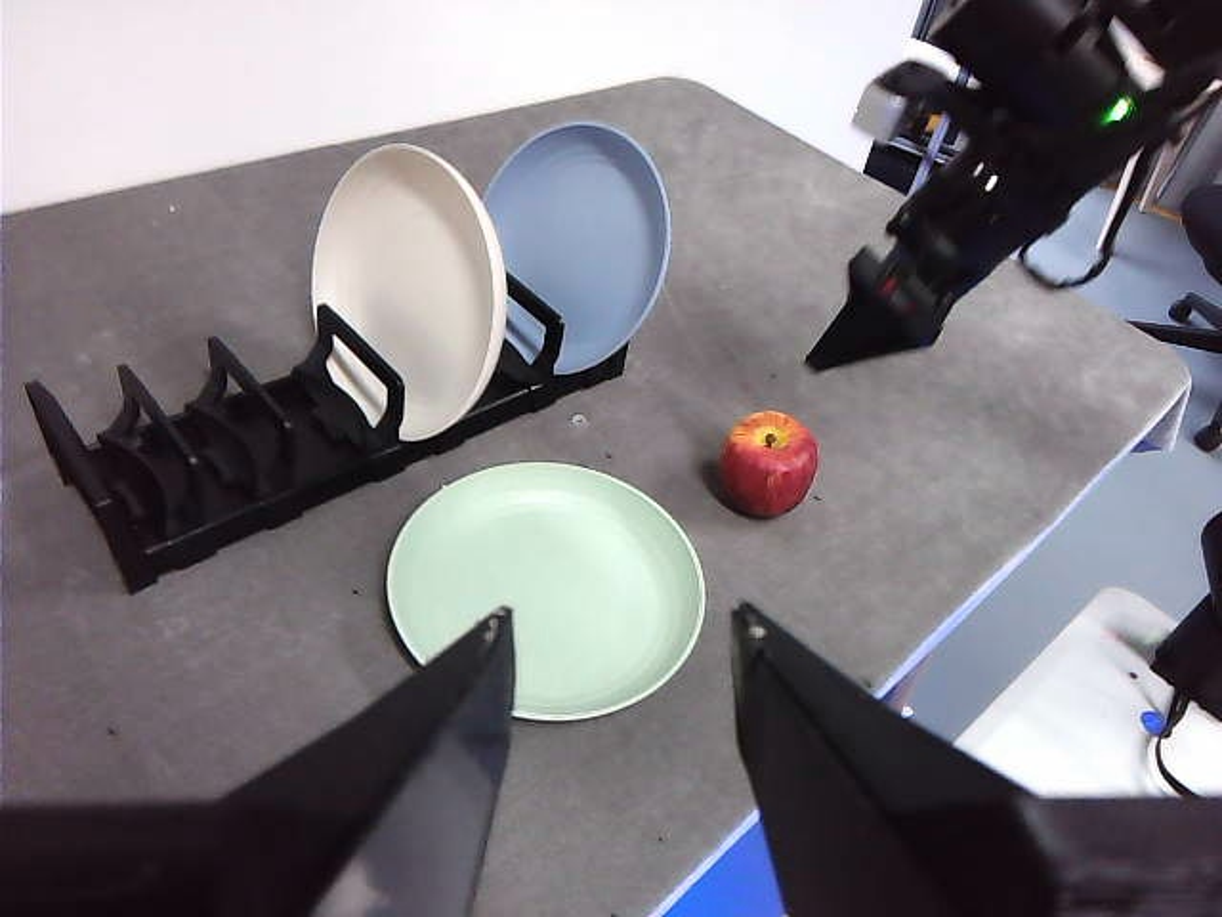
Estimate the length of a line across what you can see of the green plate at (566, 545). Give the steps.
Physical size ≈ 19.8 cm
Edges: (415, 512), (682, 661)
Size in pixels = √((682 − 415)² + (661 − 512)²) = 306 px
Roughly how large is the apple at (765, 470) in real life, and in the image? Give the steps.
Physical size ≈ 7.7 cm
Edges: (751, 514), (784, 415)
Size in pixels = √((784 − 751)² + (514 − 415)²) = 104 px
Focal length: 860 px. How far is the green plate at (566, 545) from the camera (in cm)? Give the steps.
Distance = focal length × physical size ÷ size in pixels = 860 × 19.8 ÷ 306 = 55.6 cm
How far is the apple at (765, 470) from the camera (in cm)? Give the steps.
Distance = focal length × physical size ÷ size in pixels = 860 × 7.7 ÷ 104 = 63.7 cm
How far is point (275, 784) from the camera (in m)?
0.082
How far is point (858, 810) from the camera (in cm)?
8.2
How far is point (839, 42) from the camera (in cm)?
145.5
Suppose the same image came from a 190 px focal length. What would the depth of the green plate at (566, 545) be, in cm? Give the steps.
Distance = focal length × physical size ÷ size in pixels = 190 × 19.8 ÷ 306 = 12.3 cm
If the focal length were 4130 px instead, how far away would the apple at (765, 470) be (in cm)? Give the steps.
Distance = focal length × physical size ÷ size in pixels = 4130 × 7.7 ÷ 104 = 305.8 cm
